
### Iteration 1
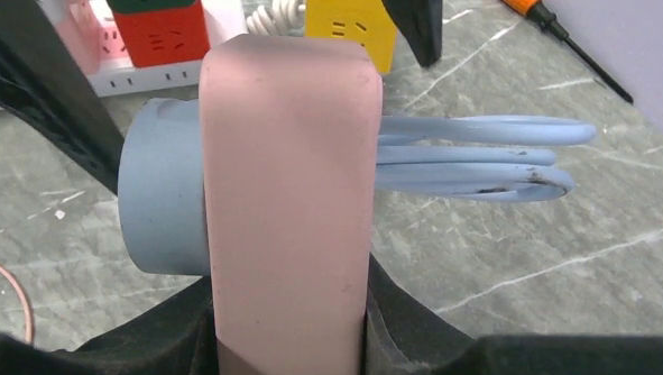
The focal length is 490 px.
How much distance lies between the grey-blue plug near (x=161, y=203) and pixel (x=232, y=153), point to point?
Close to 19 mm.
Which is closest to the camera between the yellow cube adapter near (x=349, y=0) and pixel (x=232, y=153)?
Pixel (x=232, y=153) is the nearer one.

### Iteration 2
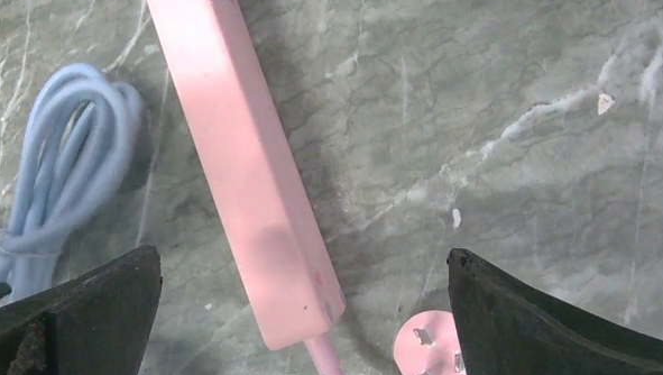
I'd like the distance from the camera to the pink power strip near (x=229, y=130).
194 mm, roughly.

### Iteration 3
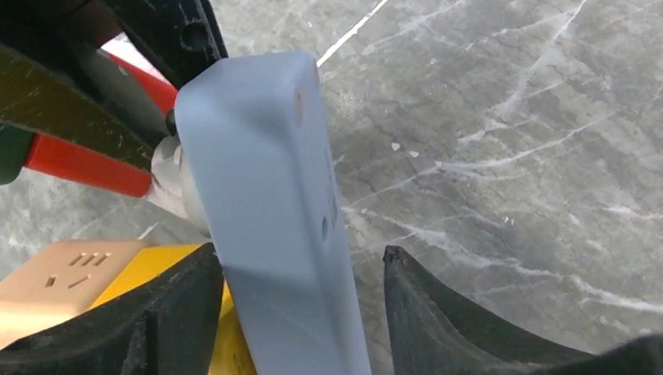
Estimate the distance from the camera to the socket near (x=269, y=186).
It's roughly 114 mm from the lens.
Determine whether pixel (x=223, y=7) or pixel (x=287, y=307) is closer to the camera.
Going with pixel (x=287, y=307).
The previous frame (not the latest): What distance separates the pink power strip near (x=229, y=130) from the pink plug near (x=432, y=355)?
My estimate is 121 mm.
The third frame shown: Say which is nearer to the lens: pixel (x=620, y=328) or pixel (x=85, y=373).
It looks like pixel (x=85, y=373) is nearer.
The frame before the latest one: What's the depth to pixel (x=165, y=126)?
251 mm from the camera.
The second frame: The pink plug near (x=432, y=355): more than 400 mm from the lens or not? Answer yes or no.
No
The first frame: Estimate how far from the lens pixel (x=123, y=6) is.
It's 292 mm away.
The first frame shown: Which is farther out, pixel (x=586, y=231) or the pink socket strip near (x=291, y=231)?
pixel (x=586, y=231)
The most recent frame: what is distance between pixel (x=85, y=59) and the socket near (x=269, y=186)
It's about 72 mm.
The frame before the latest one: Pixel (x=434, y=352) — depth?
Pixel (x=434, y=352) sits about 194 mm away.
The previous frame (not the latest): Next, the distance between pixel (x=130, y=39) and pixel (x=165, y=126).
Somewhere around 52 mm.
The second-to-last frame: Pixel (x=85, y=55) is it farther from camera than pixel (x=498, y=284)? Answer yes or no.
Yes
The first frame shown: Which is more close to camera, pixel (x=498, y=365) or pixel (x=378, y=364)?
Pixel (x=498, y=365) is closer to the camera.
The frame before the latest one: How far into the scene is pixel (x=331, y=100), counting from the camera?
It's roughly 226 mm from the lens.
